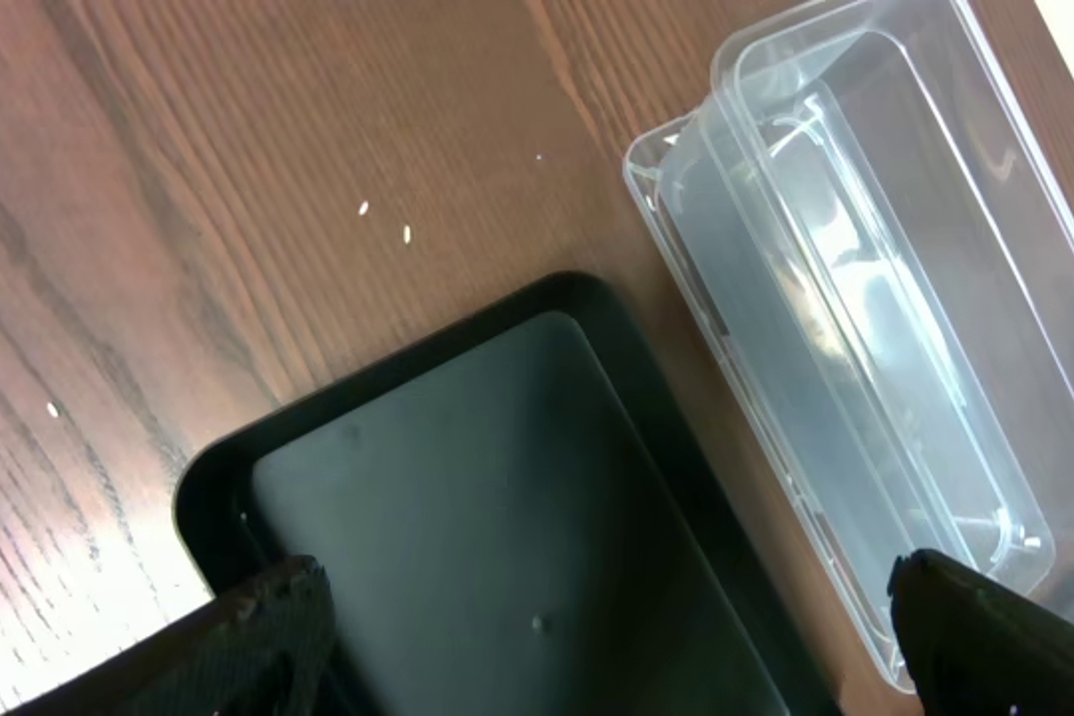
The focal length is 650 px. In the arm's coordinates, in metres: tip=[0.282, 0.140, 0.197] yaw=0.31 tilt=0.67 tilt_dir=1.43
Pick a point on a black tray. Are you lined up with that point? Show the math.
Black tray: pixel (486, 478)
Where the gripper would land if lowered straight down: (452, 492)
Gap right in the picture ≈ 0.015 m
Gap up in the picture ≈ 0.007 m
Picture right, in the arm's axes = (cos(yaw), sin(yaw)) = (cos(0.31), sin(0.31)) = (0.952, 0.305)
Picture up, in the arm's axes = (-sin(yaw), cos(yaw)) = (-0.305, 0.952)
Move = gap right × picture right + gap up × picture up = 0.015 × (0.952, 0.305) + 0.007 × (-0.305, 0.952) = (0.012, 0.011) m
Goal = tip + move = (0.282, 0.140) + (0.012, 0.011) = (0.294, 0.151) m
Distance to move = √(0.012² + 0.011²) = 0.016 m
Lined up (within 0.02 m)? 0.016 < 0.02, so yes
